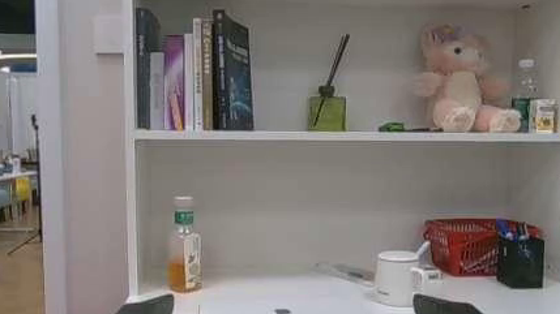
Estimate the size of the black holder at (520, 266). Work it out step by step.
Real size ≈ 10.9 cm
Endpoints: (520, 240), (520, 288)
Size in the image = 288 - 240 = 48 px
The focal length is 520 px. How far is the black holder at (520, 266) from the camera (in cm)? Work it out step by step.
Distance from the camera = focal length * real size / size in the image = 520 * 10.9 / 48 = 118.1 cm
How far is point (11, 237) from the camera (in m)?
5.360
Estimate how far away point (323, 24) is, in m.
1.299
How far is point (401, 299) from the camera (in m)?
1.011
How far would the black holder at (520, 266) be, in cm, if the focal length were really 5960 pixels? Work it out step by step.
Distance from the camera = focal length * real size / size in the image = 5960 * 10.9 / 48 = 1353.4 cm
